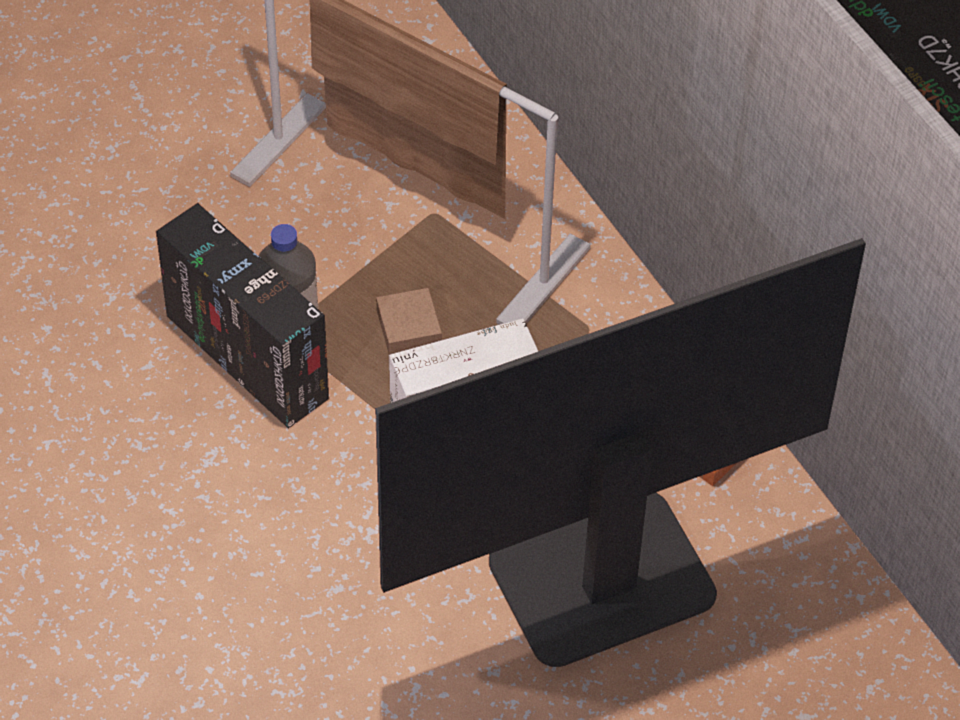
1. What depth does the camera see pixel x=555, y=548 at?
About 3.02 meters
2. Depth estimate for the monitor seen at x=609, y=452, please.
About 2.77 meters
3. Estimate depth: the box seen at x=408, y=320.
About 3.18 meters
4. Say the depth of pixel x=634, y=571.
About 2.96 meters
5. Which is nearer in depth, pixel x=372, y=578 or pixel x=53, y=57?
Pixel x=372, y=578
6. Give an estimate of the distance between pixel x=634, y=571 and the box seen at x=408, y=320.
About 0.44 meters
7. Give me the range from the camera to pixel x=627, y=562.
About 2.93 meters
